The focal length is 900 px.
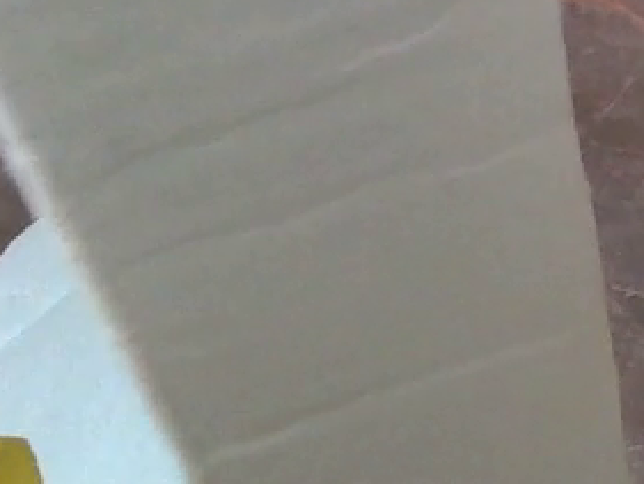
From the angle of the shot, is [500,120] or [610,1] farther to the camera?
[610,1]

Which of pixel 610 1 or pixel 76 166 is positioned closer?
pixel 76 166

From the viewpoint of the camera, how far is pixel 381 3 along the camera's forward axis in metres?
0.065

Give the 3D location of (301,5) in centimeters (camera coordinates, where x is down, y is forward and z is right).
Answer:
(-1.7, 6.4, -0.1)

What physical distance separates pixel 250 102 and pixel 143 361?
2.3 cm

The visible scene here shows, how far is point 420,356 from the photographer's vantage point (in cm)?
8.2

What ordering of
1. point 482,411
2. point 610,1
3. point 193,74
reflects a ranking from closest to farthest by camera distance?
point 193,74 → point 482,411 → point 610,1

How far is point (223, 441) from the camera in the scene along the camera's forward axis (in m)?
0.081

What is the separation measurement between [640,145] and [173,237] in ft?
0.896

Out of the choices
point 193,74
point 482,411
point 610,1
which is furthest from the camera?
point 610,1

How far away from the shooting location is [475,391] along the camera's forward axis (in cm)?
8.5

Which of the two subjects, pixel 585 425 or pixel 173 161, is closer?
pixel 173 161

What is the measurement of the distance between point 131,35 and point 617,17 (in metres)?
0.306

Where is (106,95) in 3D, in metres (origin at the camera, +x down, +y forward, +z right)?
(-0.010, 0.064, -0.015)

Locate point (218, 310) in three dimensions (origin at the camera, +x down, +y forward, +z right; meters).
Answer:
(0.005, 0.075, -0.008)

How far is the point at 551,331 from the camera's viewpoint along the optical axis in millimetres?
84

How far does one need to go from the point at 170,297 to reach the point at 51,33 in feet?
0.074

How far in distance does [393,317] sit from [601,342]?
2.2 centimetres

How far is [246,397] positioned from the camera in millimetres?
80

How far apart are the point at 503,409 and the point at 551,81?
0.033m

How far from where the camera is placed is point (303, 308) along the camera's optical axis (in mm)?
76

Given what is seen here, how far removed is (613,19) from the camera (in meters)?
0.331

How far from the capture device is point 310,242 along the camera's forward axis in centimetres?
7.4
